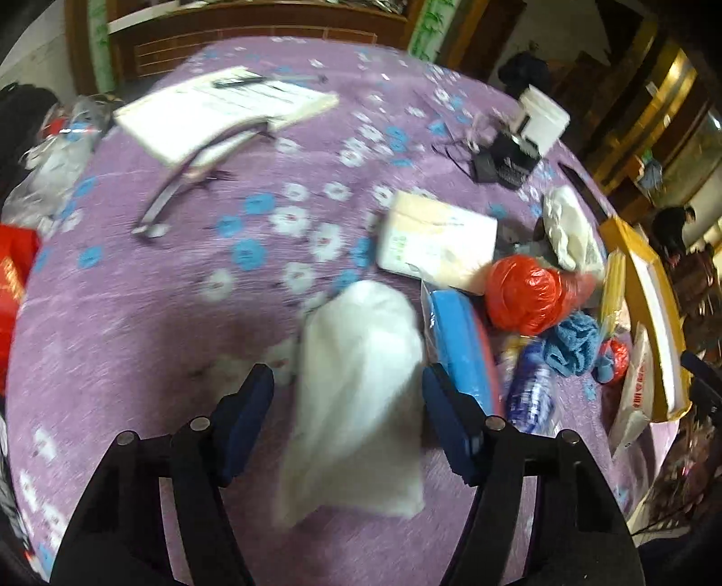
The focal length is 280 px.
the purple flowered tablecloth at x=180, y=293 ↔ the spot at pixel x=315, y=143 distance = 16.7 centimeters
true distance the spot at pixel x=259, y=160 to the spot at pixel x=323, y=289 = 12.1 centimeters
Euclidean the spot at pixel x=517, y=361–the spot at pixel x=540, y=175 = 33.9 centimeters
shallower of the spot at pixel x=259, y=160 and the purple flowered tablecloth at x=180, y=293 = the purple flowered tablecloth at x=180, y=293
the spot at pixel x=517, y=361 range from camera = 14.1 centimeters
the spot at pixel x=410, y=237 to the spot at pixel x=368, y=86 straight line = 30.1 centimeters
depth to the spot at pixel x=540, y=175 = 31.5 centimeters
